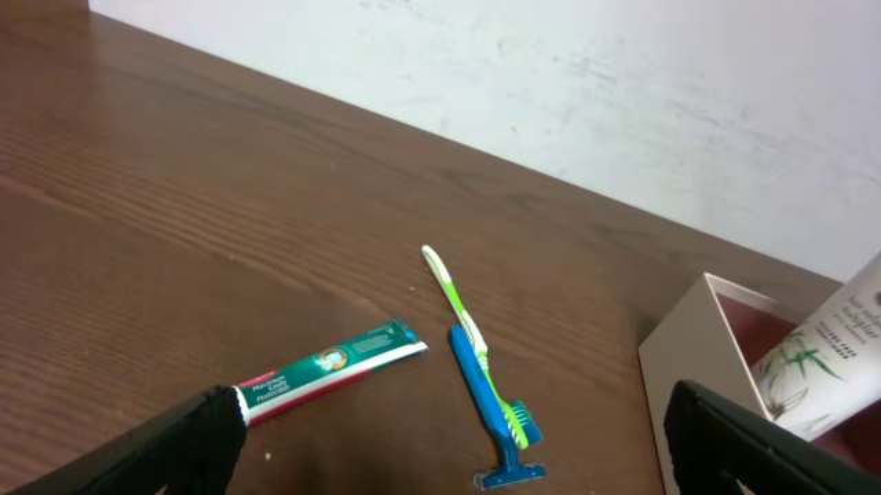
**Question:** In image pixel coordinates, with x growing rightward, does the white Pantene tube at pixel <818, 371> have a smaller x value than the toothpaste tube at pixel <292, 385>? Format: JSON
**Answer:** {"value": "no"}

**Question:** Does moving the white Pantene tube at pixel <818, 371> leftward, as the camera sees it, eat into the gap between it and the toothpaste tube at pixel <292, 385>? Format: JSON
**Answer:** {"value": "yes"}

